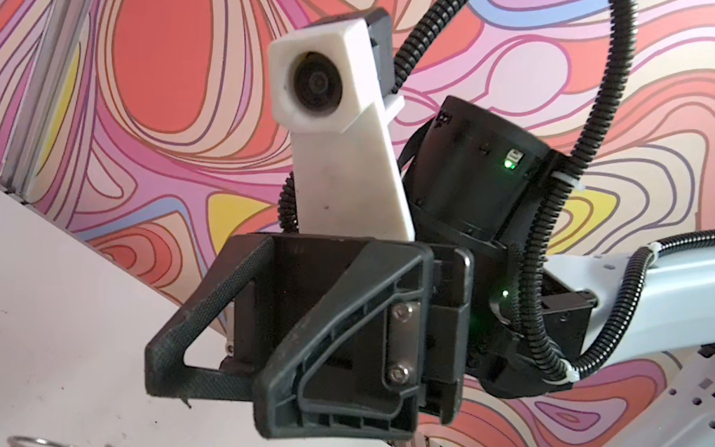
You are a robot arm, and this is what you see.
Q: How do point (351,327) and point (406,362) compare, which is closer to the camera?
1) point (351,327)
2) point (406,362)
A: 1)
Q: How far away does point (108,66) sit from the point where this was shot?
1) 162 mm
2) 80 mm
3) 664 mm
4) 328 mm
A: 3)
Q: For point (545,18) and point (349,200), whose distance to the camera is larger?
1) point (545,18)
2) point (349,200)
A: 1)
Q: Calculate the distance from point (593,421) to point (351,327).
1) 1308 mm
2) 749 mm
3) 2286 mm
4) 429 mm
A: 2)
Q: Find the distance between point (593,421) and the camera.
1) 451 mm
2) 760 mm
3) 268 mm
4) 159 mm
A: 2)
Q: Can you tell how far point (199,261) is from the camera?
1) 717 mm
2) 410 mm
3) 235 mm
4) 1253 mm
A: 1)
